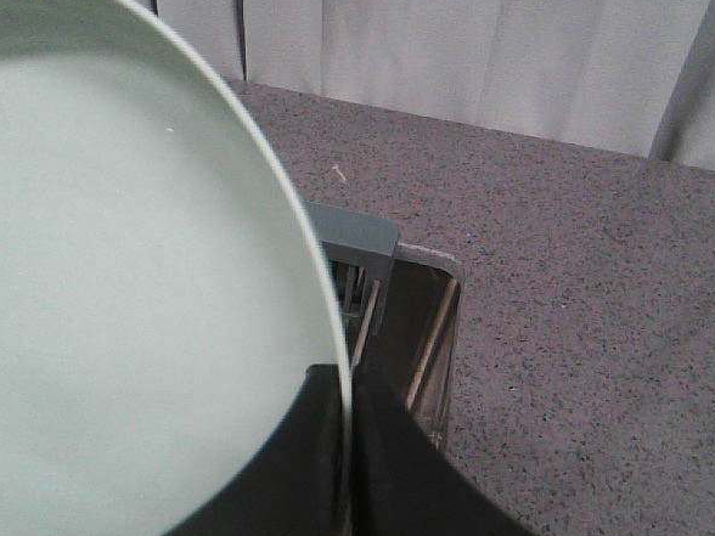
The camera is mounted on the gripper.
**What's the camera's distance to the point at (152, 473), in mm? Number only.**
146

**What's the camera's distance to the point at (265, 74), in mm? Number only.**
542

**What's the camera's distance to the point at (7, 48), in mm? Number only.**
140

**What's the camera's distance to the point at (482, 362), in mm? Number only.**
345

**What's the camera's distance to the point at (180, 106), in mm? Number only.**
132

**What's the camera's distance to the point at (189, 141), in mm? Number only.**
134

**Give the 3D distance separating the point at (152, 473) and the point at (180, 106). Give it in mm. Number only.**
88

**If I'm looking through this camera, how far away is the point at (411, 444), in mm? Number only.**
86

